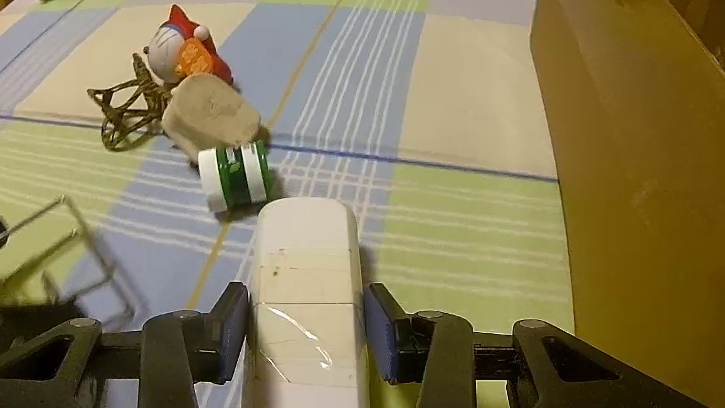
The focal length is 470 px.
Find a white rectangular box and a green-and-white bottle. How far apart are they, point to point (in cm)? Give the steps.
White rectangular box: pixel (308, 287), depth ≈ 14.1 cm
Green-and-white bottle: pixel (236, 177), depth ≈ 21.8 cm
Difference in the image plane ≈ 4.7 cm
Depth difference = 21.8 − 14.1 = 7.7 cm
Straight-line distance = √(difference in the image plane² + depth difference²) = √(4.7² + 7.7²) = 9.0 cm
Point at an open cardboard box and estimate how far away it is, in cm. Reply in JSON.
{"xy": [672, 149], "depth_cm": 10.4}
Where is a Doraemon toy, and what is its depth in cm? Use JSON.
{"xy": [182, 49], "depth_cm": 27.8}
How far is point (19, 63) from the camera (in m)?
0.374
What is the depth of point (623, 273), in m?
0.132
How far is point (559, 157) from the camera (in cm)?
23.0
